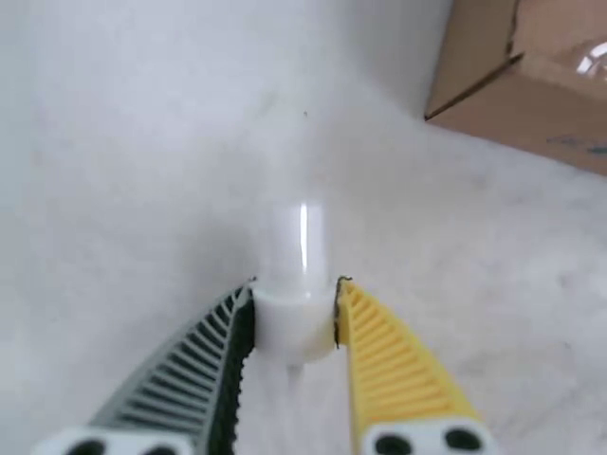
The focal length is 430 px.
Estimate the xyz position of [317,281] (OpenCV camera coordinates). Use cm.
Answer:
(0.4, 1.6, 12.7)

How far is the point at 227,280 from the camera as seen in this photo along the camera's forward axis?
150mm

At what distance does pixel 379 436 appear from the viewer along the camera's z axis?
7.4 cm

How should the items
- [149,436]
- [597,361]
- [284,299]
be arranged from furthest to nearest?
[597,361] → [284,299] → [149,436]

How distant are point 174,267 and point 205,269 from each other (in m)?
0.010

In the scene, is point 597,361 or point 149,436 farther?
point 597,361

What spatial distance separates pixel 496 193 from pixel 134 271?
0.135 metres

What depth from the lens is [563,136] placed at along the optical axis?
0.134 m

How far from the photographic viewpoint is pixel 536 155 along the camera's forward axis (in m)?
0.164

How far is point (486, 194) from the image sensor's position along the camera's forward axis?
0.530 ft

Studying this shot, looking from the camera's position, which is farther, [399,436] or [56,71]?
[56,71]

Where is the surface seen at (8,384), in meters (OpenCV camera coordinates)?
(-0.098, 0.052, 0.141)

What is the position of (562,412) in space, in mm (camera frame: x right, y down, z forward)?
(97, 69, 160)

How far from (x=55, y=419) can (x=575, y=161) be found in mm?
204

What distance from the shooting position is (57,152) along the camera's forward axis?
0.147 meters

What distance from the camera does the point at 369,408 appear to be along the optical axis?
8.4cm

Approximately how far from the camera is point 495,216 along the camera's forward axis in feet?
0.530

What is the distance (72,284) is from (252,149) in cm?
7.7

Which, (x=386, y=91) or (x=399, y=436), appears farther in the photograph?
(x=386, y=91)

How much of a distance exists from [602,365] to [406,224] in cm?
9.3

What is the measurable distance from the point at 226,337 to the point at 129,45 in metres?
0.111

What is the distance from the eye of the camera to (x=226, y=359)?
95mm

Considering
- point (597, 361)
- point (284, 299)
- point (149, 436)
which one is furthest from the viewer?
point (597, 361)
